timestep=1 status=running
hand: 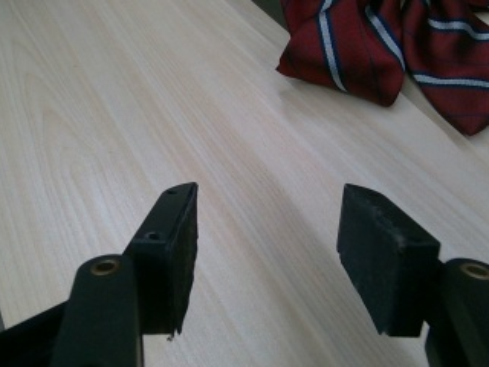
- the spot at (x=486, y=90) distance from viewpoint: 17 cm
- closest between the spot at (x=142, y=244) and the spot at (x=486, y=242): the spot at (x=142, y=244)
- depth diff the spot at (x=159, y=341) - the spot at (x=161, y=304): 9 cm
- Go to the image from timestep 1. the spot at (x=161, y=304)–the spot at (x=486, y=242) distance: 15 cm
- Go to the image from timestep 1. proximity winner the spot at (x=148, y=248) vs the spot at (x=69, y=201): the spot at (x=148, y=248)
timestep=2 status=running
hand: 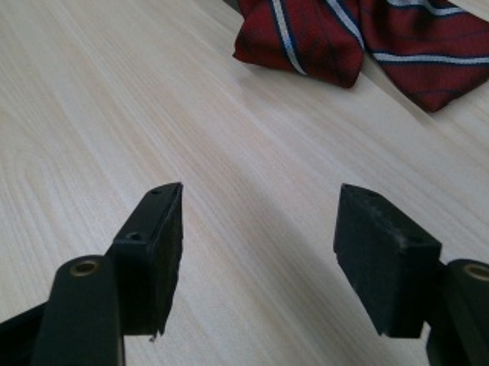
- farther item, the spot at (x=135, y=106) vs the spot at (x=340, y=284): the spot at (x=135, y=106)
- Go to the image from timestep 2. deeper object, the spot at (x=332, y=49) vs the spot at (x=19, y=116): the spot at (x=19, y=116)
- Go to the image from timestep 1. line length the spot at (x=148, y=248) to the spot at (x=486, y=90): 18 cm
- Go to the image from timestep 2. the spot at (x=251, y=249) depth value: 16 cm
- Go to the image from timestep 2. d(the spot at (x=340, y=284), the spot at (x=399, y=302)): 8 cm
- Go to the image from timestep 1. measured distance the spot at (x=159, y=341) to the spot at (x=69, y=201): 10 cm
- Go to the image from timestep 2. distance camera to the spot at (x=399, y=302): 7 cm
